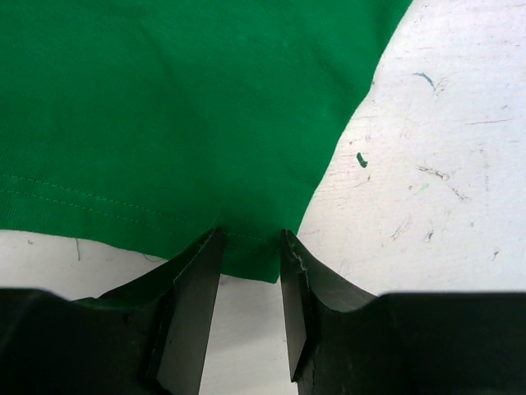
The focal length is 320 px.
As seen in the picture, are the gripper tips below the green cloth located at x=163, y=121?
Yes.

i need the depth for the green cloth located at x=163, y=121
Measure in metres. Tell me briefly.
Roughly 0.132 m.

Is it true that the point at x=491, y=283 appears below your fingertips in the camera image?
Yes.

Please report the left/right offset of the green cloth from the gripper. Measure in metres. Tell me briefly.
About 0.035 m left, I think.

